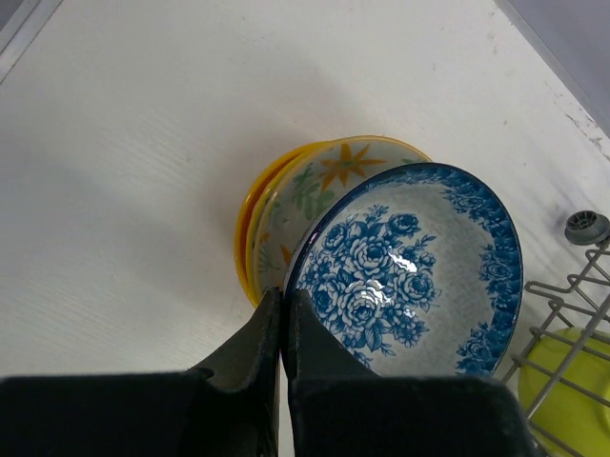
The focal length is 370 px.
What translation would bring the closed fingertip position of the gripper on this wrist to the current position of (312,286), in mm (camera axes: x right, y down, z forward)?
(9, 1, 24)

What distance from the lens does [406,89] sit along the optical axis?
11.45 inches

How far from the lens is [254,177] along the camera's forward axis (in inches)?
10.15

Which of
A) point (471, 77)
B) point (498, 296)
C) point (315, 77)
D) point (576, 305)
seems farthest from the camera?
point (576, 305)

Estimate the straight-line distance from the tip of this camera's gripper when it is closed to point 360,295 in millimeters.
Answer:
50

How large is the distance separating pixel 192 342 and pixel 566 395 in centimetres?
27.0

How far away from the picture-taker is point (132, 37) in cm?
22.4

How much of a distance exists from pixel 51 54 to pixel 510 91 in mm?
346

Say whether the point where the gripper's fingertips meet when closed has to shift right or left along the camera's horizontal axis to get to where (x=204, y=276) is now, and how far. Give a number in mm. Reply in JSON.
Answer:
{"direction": "left", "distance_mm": 65}

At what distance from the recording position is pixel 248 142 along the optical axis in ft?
0.832

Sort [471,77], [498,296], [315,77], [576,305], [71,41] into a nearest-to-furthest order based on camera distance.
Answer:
[498,296], [71,41], [315,77], [471,77], [576,305]

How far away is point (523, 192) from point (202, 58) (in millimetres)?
298

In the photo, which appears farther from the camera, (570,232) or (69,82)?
(570,232)

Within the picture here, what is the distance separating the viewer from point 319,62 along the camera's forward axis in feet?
0.869

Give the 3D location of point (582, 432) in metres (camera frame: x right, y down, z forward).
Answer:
(0.190, 0.141, 0.257)

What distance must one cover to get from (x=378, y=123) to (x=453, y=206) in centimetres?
13.4

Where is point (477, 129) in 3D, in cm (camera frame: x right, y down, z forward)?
(14.3, -8.7, 31.8)

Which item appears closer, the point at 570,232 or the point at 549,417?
the point at 549,417

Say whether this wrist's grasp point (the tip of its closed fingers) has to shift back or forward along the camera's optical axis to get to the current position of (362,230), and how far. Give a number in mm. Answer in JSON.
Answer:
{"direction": "forward", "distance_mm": 30}

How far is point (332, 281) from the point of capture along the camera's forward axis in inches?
6.98

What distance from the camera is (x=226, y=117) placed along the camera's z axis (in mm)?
247

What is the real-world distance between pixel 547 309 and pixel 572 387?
0.404 feet

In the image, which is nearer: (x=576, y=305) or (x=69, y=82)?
(x=69, y=82)

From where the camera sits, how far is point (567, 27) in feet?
1.046

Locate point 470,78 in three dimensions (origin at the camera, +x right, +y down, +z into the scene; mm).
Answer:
(134, -129, 310)

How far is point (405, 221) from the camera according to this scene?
0.182 meters

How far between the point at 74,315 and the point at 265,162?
15.6 centimetres
